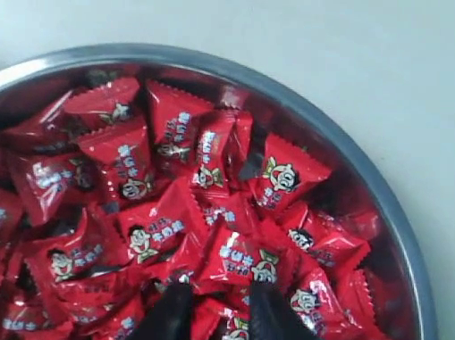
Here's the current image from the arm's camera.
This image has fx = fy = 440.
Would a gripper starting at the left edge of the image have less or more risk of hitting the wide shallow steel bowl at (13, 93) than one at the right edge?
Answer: More
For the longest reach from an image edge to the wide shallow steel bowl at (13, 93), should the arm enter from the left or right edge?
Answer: Right
